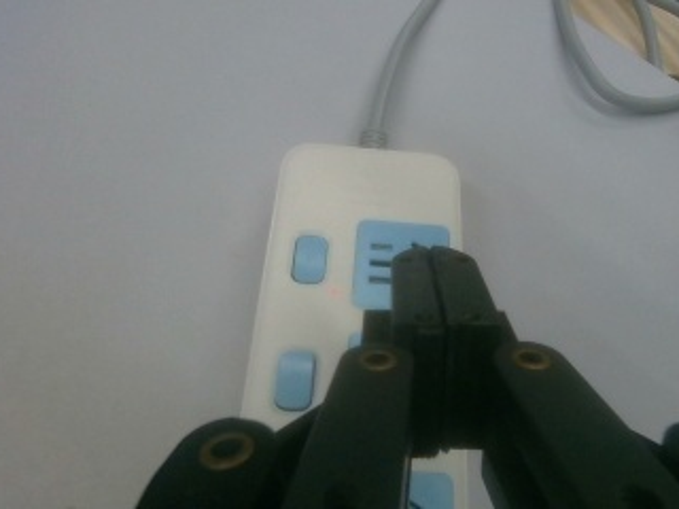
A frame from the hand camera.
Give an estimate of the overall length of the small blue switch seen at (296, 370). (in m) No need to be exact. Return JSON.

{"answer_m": 0.02}

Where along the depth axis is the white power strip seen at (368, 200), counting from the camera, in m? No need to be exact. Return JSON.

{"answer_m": 0.17}

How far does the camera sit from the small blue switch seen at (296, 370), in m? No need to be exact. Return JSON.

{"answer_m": 0.15}

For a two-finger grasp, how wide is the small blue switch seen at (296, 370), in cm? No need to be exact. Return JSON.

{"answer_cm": 1}

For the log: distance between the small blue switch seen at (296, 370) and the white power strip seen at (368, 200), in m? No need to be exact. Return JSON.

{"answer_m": 0.07}

